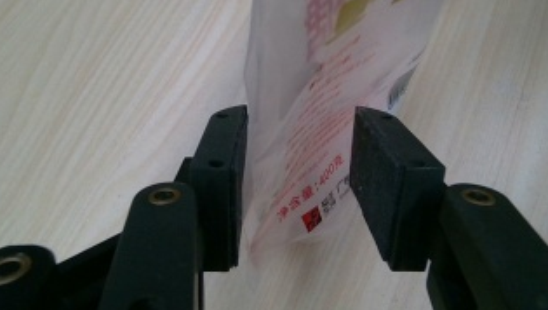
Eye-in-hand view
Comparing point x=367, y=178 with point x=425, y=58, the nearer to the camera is point x=367, y=178.
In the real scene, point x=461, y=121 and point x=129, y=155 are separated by 18.7 centimetres, point to point.
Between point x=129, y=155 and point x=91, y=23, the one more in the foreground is point x=129, y=155.
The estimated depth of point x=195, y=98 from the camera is 22.6 centimetres.
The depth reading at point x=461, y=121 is 20.5 centimetres.
